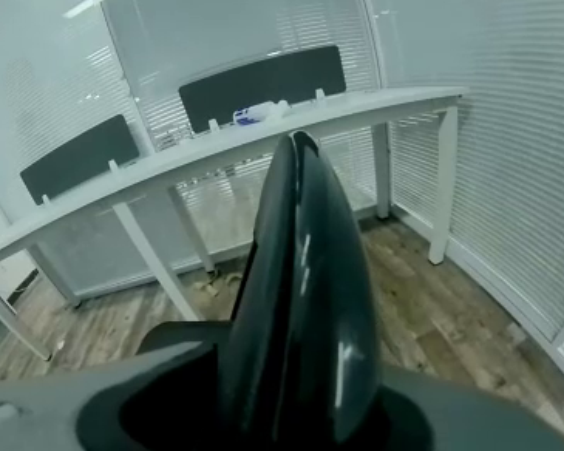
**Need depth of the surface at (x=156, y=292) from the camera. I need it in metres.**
1.288

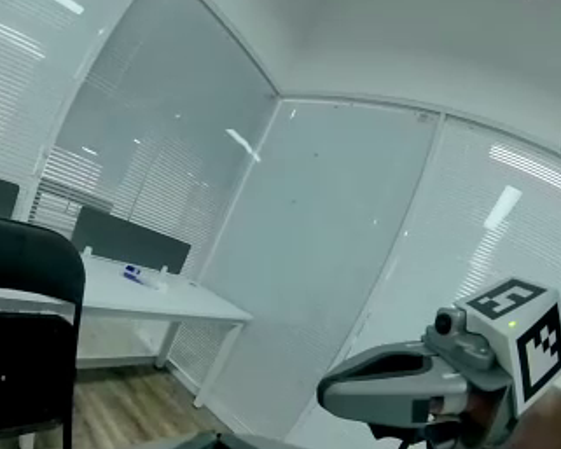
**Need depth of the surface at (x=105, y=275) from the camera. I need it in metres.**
0.974

